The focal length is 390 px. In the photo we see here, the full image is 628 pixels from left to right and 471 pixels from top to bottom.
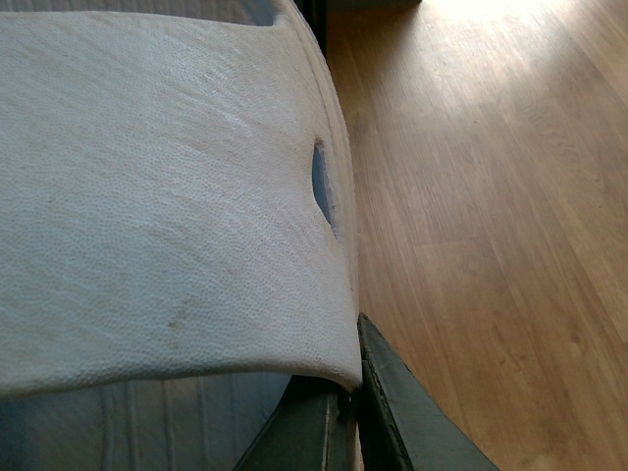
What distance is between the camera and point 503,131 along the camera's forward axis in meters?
0.649

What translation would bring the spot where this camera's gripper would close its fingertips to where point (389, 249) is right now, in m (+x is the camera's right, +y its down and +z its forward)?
(0.099, -0.009, 0.458)

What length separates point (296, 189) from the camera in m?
0.075

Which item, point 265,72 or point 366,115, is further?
point 366,115

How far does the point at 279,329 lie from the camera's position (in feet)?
0.206

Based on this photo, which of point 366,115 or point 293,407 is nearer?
point 293,407

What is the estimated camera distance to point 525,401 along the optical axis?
449mm

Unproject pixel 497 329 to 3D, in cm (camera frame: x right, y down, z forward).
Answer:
(23.1, 11.3, 49.2)

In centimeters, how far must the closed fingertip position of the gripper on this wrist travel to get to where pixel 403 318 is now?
42.8

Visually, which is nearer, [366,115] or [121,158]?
[121,158]

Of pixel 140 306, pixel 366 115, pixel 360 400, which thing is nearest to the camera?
pixel 140 306

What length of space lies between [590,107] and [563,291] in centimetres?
36.5

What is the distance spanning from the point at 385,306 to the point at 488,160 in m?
0.302

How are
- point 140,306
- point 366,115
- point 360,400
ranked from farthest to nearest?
point 366,115
point 360,400
point 140,306

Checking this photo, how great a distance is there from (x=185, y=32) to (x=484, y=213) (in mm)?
572

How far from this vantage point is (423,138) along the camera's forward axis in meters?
0.651

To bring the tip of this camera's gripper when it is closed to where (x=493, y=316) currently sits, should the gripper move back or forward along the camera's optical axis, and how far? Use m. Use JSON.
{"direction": "forward", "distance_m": 0.400}

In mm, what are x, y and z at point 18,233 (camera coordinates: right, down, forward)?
(-42, -1, 55)

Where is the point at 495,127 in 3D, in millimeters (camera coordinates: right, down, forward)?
(305, -191, 655)

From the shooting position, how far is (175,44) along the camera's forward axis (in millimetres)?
73

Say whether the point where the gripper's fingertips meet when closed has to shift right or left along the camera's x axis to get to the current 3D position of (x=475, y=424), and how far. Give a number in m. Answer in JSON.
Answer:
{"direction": "right", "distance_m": 0.175}

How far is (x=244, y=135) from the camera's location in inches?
2.78

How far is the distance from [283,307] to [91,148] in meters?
0.039

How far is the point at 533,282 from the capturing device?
1.708ft

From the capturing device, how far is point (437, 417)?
2.55 inches

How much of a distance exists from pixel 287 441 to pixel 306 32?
95 mm
